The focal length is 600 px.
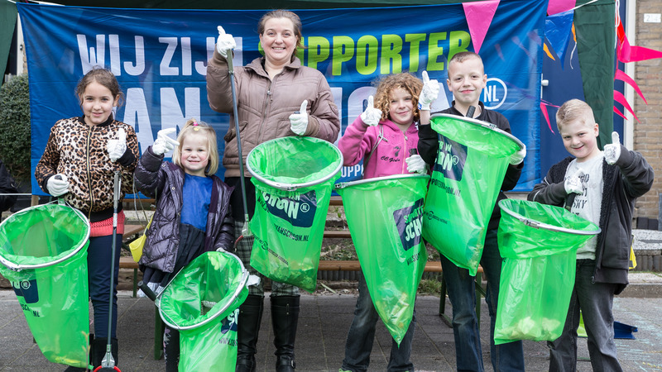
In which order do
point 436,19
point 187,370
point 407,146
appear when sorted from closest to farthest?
1. point 187,370
2. point 407,146
3. point 436,19

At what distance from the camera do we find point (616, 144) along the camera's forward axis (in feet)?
8.66

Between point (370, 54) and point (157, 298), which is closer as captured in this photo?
point (157, 298)

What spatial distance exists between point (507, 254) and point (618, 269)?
55cm

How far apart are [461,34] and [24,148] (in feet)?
13.5

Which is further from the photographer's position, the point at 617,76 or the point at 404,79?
the point at 617,76

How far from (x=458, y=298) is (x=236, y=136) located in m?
1.40

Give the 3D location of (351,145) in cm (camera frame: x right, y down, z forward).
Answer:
(10, -20, 294)

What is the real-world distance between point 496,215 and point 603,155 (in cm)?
59

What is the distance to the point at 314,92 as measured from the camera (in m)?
3.15

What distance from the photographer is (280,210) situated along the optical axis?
2.65 meters

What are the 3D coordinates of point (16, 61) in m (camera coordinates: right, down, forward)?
(-3.84, -1.52, 7.29)

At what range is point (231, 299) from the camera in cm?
258

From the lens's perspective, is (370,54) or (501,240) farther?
(370,54)

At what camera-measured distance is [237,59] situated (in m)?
4.03

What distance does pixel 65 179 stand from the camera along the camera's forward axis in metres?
2.90

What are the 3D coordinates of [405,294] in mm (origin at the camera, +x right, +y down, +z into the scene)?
(336, 494, 2709)

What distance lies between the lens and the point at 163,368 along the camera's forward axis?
3371 mm

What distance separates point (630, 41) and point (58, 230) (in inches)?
274

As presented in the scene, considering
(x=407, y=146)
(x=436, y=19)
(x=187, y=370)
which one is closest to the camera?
(x=187, y=370)

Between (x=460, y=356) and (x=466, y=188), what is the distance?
88 cm

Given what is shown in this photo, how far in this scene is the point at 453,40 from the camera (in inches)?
157

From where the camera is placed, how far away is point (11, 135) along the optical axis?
5516 mm
